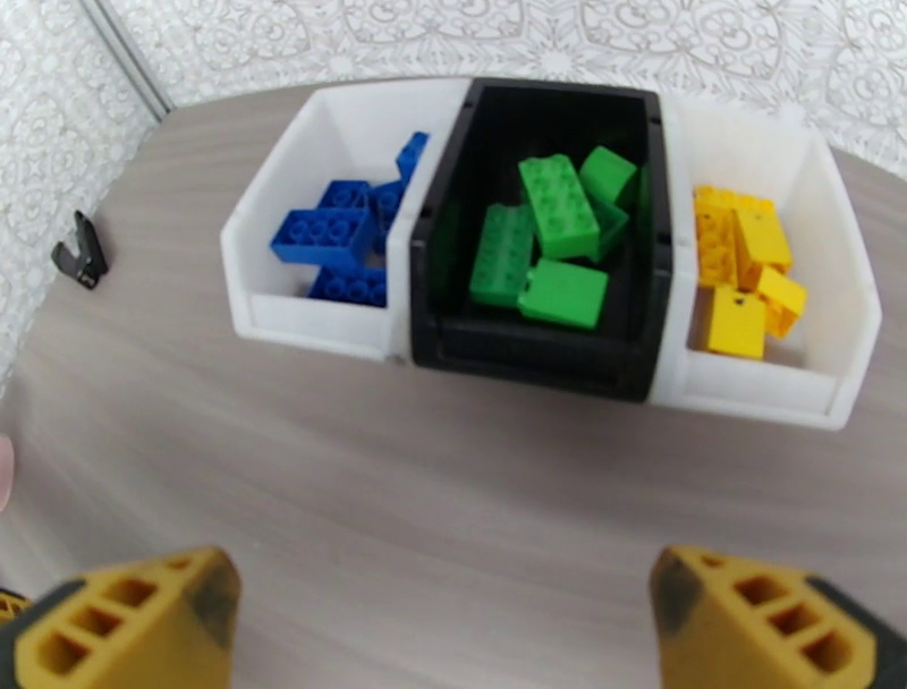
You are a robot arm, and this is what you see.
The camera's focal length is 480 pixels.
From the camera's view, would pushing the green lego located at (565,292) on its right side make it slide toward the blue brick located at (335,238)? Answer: Yes
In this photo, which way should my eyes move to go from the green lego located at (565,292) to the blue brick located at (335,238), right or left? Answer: Left
